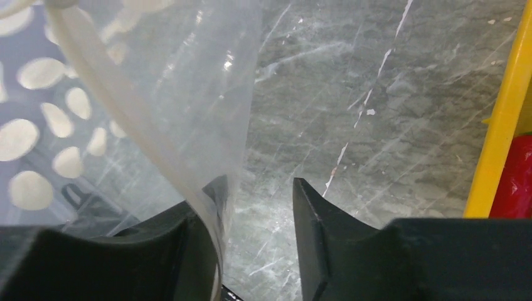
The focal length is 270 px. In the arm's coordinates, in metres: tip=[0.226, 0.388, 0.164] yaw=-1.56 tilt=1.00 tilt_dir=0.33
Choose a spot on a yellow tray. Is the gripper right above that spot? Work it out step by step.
Yellow tray: at (510, 120)
Where the gripper would land: (328, 174)
Error right in the image ≈ 0.134 m
Error up in the image ≈ 0.040 m
Image right, in the arm's axes = (cos(yaw), sin(yaw)) = (cos(-1.56), sin(-1.56)) = (0.011, -1.000)
Image up, in the arm's axes = (-sin(yaw), cos(yaw)) = (1.000, 0.011)
Move = error right × image right + error up × image up = 0.134 × (0.011, -1.000) + 0.040 × (1.000, 0.011) = (0.041, -0.134) m
Target = tip + move = (0.226, 0.388) + (0.041, -0.134) = (0.267, 0.254) m
Distance to move = √(0.041² + (-0.134)²) = 0.140 m
Lined up (within 0.02 m)? 0.140 ≥ 0.02, so no
